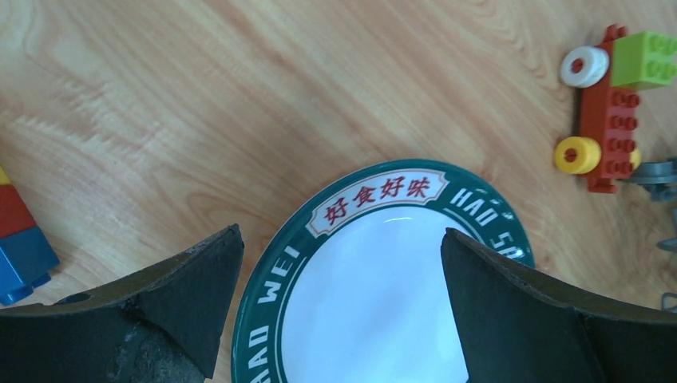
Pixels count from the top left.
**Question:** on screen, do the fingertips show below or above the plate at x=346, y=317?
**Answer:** above

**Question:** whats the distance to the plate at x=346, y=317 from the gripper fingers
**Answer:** 0.075 metres

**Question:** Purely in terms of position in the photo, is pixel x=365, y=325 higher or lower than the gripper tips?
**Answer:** lower

